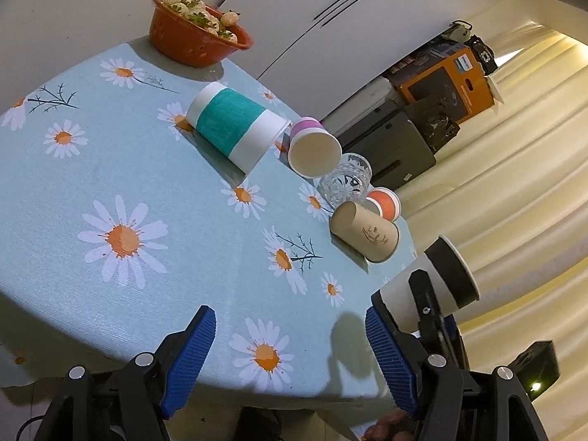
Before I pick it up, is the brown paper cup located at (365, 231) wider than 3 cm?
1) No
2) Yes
2
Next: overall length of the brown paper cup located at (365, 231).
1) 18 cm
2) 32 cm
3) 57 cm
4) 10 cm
4
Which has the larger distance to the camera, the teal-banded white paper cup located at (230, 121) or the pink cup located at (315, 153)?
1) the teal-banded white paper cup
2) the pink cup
2
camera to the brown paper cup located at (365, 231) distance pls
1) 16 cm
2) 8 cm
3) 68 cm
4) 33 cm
4
